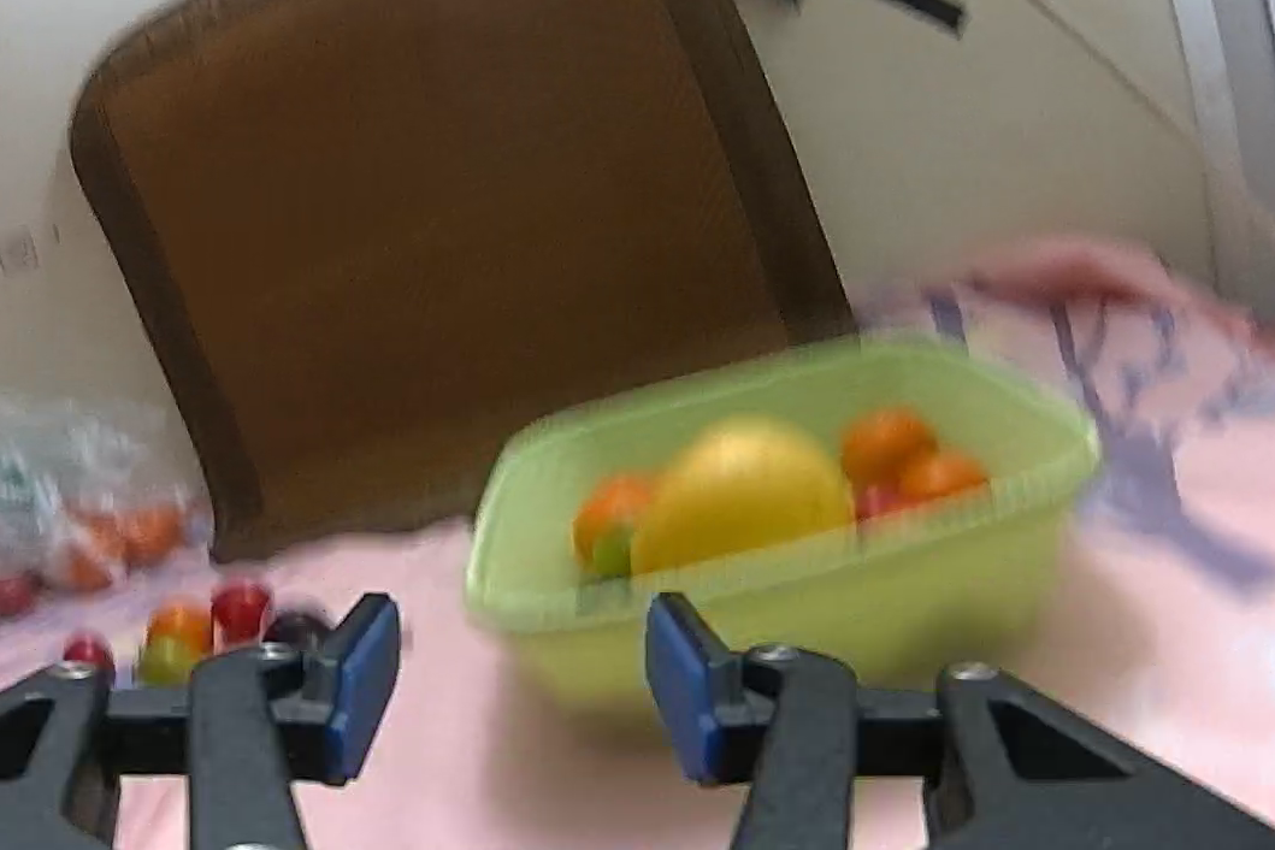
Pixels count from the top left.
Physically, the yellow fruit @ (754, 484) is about 5.4 centimetres in length.
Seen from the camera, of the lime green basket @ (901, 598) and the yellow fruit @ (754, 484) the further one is the yellow fruit.
